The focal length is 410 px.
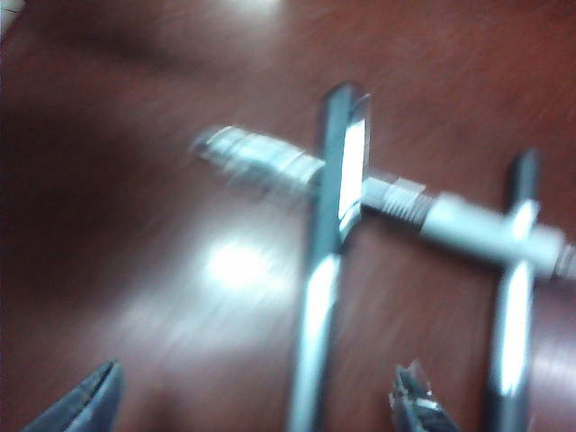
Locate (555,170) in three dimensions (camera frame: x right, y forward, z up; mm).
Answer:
(105, 165, 18)

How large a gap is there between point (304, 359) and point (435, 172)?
3.54 inches

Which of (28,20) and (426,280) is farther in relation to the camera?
(28,20)

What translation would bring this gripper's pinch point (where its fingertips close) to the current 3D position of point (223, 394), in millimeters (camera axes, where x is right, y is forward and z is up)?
(-13, 23, -14)

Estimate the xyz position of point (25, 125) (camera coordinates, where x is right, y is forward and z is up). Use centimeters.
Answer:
(-10.8, 16.6, 3.6)

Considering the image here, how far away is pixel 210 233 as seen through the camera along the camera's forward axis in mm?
152

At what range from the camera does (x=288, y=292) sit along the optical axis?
145mm

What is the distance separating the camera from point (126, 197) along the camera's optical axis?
0.156m

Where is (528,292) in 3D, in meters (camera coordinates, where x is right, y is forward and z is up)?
(0.080, 0.141, -0.026)

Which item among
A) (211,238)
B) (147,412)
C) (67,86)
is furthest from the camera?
(67,86)

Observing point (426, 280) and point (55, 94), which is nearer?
point (426, 280)

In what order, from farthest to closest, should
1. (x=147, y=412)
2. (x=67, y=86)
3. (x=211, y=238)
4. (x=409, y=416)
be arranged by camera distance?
1. (x=67, y=86)
2. (x=211, y=238)
3. (x=147, y=412)
4. (x=409, y=416)

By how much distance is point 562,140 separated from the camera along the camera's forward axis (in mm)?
170

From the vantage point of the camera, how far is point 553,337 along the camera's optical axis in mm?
141

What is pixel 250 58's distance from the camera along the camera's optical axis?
0.181 m

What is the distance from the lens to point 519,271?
142mm

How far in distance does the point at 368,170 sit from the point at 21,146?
0.138 m

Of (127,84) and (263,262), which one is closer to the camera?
(263,262)

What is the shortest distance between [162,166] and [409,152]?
0.324ft

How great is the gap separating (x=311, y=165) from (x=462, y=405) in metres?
0.099

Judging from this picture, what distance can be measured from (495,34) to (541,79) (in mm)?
30

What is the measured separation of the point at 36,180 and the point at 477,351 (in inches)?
6.78

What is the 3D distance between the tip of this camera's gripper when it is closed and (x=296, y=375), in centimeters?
1.8

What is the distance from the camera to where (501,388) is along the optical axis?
12.9 cm

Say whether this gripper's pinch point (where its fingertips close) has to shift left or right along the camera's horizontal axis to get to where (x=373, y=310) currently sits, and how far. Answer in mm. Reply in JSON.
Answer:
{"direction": "right", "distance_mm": 38}

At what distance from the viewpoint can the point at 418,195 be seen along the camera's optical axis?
15.0 cm
